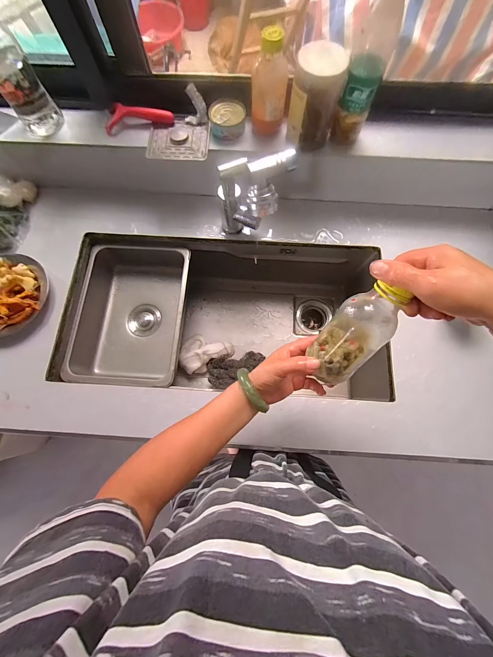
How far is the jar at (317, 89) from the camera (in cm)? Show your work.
Opposite edges: (326, 40), (307, 151)
Physical span ≈ 20.3 cm
Span in the image = √((326 − 307)² + (151 − 40)²) = 113 px
Focal length ≈ 260 px
Distance = focal length × physical span ÷ span in the image = 260 × 20.3 ÷ 113 = 46.7 cm
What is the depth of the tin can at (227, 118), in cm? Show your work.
Opposite edges: (227, 99), (227, 142)
Physical span ≈ 8.6 cm
Span in the image = 142 − 99 = 43 px
Distance = focal length × physical span ÷ span in the image = 260 × 8.6 ÷ 43 = 52.0 cm
